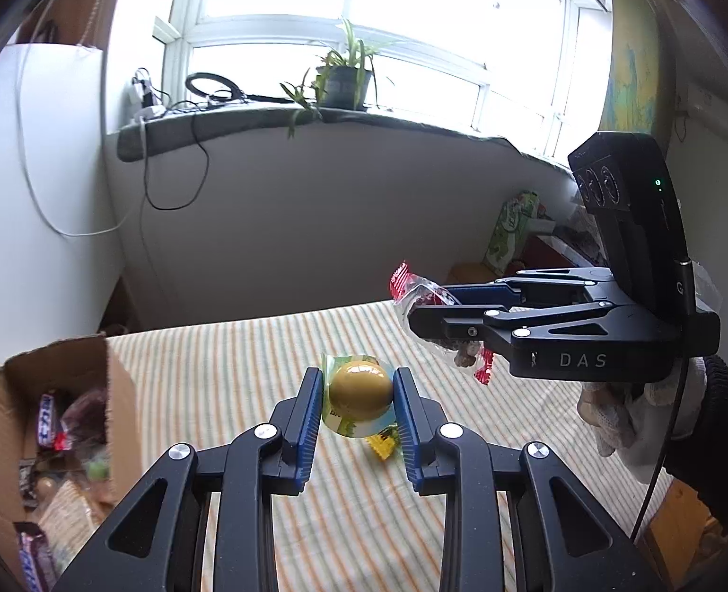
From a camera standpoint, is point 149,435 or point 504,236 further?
point 504,236

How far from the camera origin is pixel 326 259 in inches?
28.88

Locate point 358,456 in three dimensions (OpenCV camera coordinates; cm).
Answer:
(-0.4, 12.1, 19.6)

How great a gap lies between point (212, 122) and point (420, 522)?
66.8 centimetres

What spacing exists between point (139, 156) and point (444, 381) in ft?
2.141

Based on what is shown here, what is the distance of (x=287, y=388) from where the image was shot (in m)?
0.235

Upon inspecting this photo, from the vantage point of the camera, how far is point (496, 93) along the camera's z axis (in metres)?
1.321

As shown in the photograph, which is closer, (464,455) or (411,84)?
(464,455)

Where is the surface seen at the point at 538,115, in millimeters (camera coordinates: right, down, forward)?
(1257, -1300, 1517)

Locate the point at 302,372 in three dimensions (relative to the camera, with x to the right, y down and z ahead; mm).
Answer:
(-55, 68, 250)

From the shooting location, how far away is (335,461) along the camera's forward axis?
0.625 feet

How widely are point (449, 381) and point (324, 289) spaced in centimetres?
56.4

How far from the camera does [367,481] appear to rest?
7.11 inches

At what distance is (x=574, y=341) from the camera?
0.088m

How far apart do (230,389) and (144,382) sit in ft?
0.290

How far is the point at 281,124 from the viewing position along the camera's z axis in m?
0.495

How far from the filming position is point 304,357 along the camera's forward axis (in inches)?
10.41

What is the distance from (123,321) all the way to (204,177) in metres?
0.417

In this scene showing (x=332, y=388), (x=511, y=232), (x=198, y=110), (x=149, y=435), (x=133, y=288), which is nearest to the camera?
(x=332, y=388)

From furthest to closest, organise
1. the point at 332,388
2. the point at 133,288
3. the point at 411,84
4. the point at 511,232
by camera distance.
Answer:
the point at 411,84 → the point at 511,232 → the point at 133,288 → the point at 332,388

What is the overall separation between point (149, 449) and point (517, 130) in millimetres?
2247

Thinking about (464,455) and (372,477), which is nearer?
(464,455)

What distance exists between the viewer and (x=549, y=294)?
16.0cm
